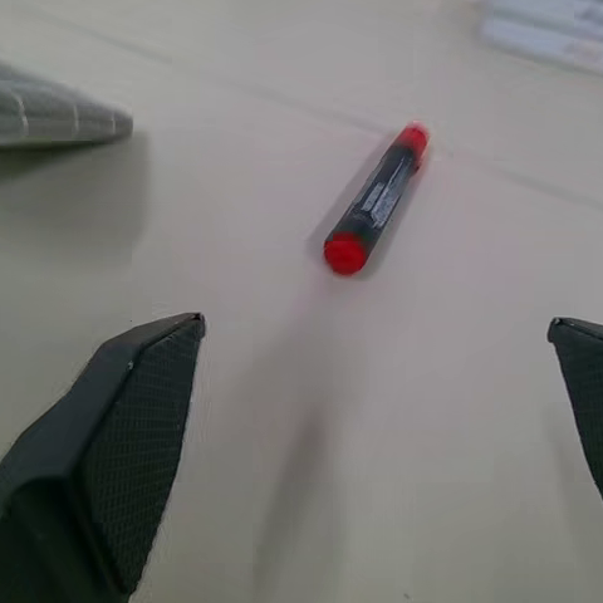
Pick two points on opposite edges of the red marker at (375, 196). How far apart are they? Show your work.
Actual span ~ 1.7 cm
Opposite edges: (362, 189), (394, 207)
Apparent span = sqrt((394 - 362)**2 + (207 - 189)**2) = 37 px
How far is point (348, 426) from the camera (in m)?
0.15
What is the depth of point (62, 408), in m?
0.06
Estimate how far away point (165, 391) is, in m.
0.08
